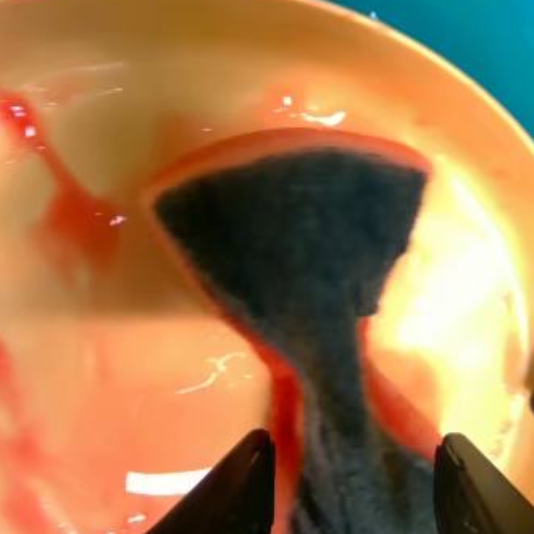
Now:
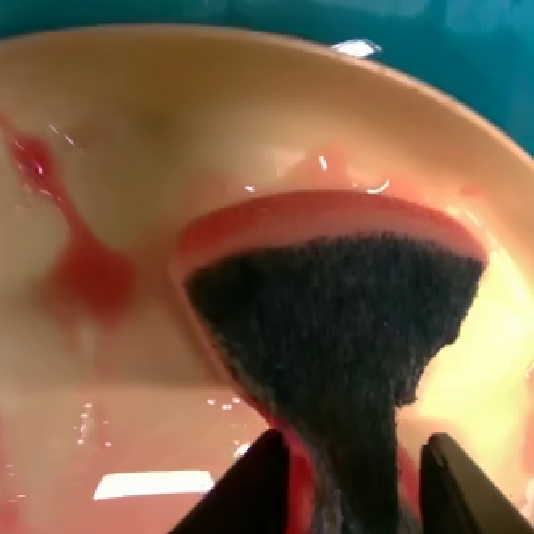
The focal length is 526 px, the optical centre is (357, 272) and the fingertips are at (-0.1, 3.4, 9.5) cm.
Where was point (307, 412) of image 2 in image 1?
[277, 320]
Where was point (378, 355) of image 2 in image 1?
[328, 257]
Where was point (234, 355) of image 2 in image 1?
[204, 269]
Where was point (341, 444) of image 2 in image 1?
[309, 345]
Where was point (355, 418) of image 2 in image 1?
[315, 317]
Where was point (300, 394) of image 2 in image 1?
[268, 303]
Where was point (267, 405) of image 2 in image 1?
[240, 318]
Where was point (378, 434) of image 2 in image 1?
[336, 330]
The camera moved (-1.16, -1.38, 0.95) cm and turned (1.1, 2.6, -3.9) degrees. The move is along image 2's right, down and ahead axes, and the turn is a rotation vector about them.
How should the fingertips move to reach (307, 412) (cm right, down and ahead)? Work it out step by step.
Same point in image 1: (277, 320)
Lens distortion: small
Corrected for the turn = (277, 320) rotated by (-1.1, -2.6, 3.9) degrees = (249, 324)
Parallax in y = 324 − 412 = -88 px
Pixels from centre = 324 − 272 = 52 px
Depth = (focal length × move down − pixels from centre × move ahead) ÷ parallax = (526 × (-1.38) − 52 × 0.95) ÷ (-88) = (-725.88 − 49.4) ÷ (-88) = -775.28 ÷ (-88) = 8.8 cm
Right of the camera = (x − centre x) × depth ÷ focal length = (307 − 357) × 8.8 ÷ 526 = -0.8 cm
Down from the camera = (y − centre y) × depth ÷ focal length = (412 − 272) × 8.8 ÷ 526 = 2.3 cm
From the fingertips = (right, down, depth) − fingertips = (-0.8, 2.3, 8.8) − (-0.1, 3.4, 9.5) = (-0.7, -1.1, -0.7) cm
Between the fingers? maybe
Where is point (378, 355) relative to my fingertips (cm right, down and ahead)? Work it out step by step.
Same point in image 1: (328, 257)
Lens distortion: small
Corrected for the turn = (328, 257) rotated by (-1.1, -2.6, 3.9) degrees = (305, 264)
Parallax in y = 264 − 355 = -91 px
Pixels from centre = 264 − 272 = -8 px
Depth = (focal length × move down − pixels from centre × move ahead) ÷ parallax = (526 × (-1.38) − (-8) × 0.95) ÷ (-91) = (-725.88 − (-7.6)) ÷ (-91) = -718.28 ÷ (-91) = 7.9 cm
Right of the camera = (x − centre x) × depth ÷ focal length = (378 − 357) × 7.9 ÷ 526 = 0.3 cm
Down from the camera = (y − centre y) × depth ÷ focal length = (355 − 272) × 7.9 ÷ 526 = 1.2 cm
From the fingertips = (right, down, depth) − fingertips = (0.3, 1.2, 7.9) − (-0.1, 3.4, 9.5) = (0.4, -2.2, -1.6) cm
Between the fingers? no
